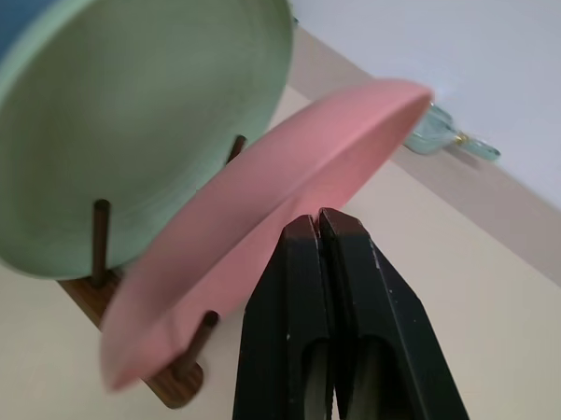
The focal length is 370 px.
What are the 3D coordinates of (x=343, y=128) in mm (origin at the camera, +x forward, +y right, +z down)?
(97, 17, -22)

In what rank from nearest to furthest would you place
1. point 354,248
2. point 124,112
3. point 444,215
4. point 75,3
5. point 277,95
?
point 354,248 < point 75,3 < point 124,112 < point 277,95 < point 444,215

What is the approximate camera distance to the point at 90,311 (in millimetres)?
219

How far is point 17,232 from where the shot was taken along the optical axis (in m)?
0.16

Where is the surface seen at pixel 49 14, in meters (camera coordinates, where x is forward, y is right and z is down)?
(0.110, -0.070, -0.060)

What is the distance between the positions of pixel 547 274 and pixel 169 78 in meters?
0.46

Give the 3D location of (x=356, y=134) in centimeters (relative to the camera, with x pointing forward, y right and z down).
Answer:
(9.6, 2.0, -2.0)

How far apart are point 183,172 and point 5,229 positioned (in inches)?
4.45

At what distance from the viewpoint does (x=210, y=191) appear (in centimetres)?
9.7

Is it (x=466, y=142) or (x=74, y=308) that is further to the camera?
(x=466, y=142)

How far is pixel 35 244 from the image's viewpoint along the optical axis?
0.17 meters

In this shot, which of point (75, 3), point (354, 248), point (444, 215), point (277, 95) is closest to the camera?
point (354, 248)

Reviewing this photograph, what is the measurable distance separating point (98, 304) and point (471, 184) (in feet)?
1.50

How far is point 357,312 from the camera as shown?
0.201 feet

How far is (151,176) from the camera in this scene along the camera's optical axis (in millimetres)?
227

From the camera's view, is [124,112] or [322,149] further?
[124,112]

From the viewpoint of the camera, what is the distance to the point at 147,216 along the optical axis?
243mm

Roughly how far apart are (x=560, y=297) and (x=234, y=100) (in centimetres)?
41.1

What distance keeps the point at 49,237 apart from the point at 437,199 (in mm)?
394

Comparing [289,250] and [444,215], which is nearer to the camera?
[289,250]

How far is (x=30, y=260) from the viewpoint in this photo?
17.1cm

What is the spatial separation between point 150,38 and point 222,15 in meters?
0.04

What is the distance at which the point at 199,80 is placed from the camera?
0.20m
